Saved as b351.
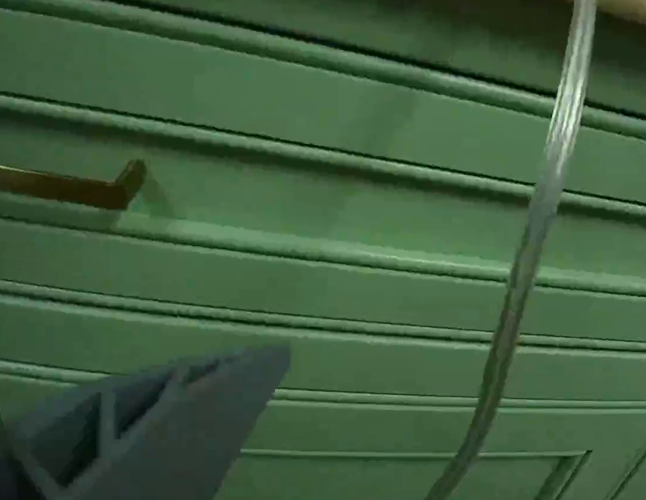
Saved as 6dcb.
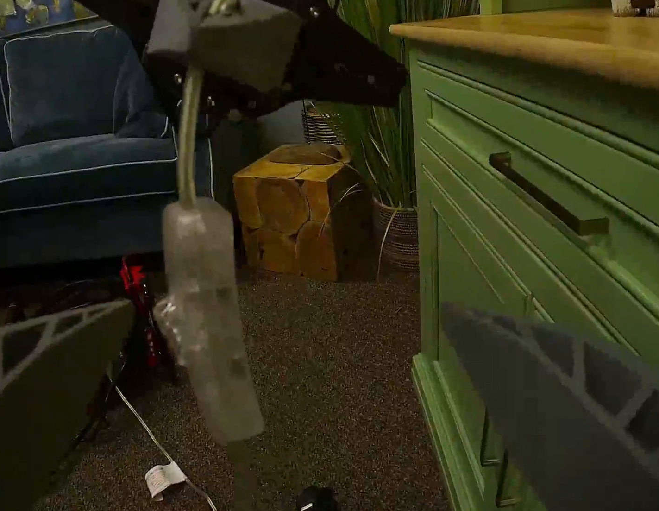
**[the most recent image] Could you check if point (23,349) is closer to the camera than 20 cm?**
Yes.

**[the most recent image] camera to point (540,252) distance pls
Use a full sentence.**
The depth of point (540,252) is 40.6 cm.

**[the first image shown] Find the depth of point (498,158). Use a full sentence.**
In camera coordinates, point (498,158) has a depth of 22.6 cm.

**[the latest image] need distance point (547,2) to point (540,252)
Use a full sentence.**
A straight line from point (547,2) to point (540,252) would be 50.6 cm long.

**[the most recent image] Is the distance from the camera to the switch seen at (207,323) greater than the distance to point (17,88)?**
No.

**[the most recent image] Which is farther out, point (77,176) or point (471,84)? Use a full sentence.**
Between point (471,84) and point (77,176), the one that lies farther from the camera is point (77,176).

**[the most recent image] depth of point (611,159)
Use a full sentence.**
Point (611,159) appears at a camera distance of 27.9 cm.

